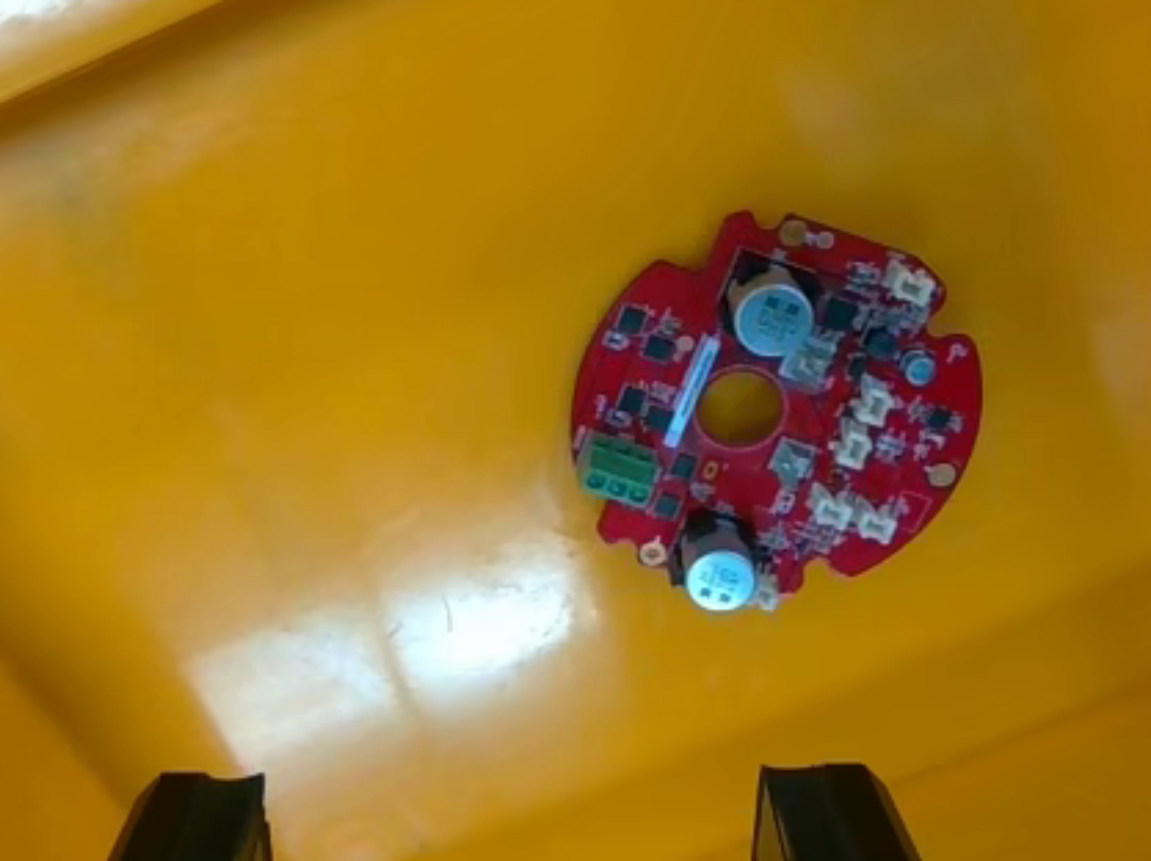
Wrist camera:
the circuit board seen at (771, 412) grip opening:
9.0cm.
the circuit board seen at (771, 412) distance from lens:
24.7cm.
